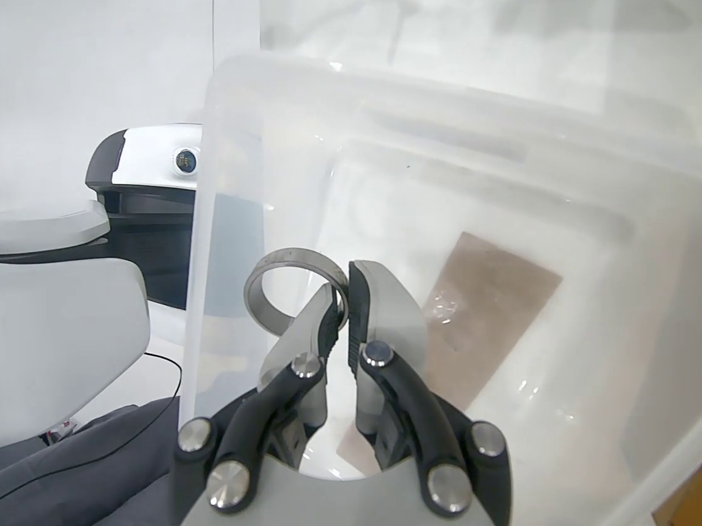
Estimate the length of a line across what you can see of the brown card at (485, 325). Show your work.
Physical span ≈ 6.0 cm
Endpoints: (432, 290), (514, 345)
Span in the image = √((514 − 432)² + (345 − 290)²) = 99 px
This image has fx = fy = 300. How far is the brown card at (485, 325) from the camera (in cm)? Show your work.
Depth = focal length × physical span / span in the image = 300 × 6.0 / 99 = 18.2 cm
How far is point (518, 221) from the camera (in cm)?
16.8
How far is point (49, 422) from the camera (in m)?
0.288
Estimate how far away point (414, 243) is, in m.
0.195
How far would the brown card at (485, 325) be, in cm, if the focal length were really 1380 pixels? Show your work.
Depth = focal length × physical span / span in the image = 1380 × 6.0 / 99 = 83.6 cm
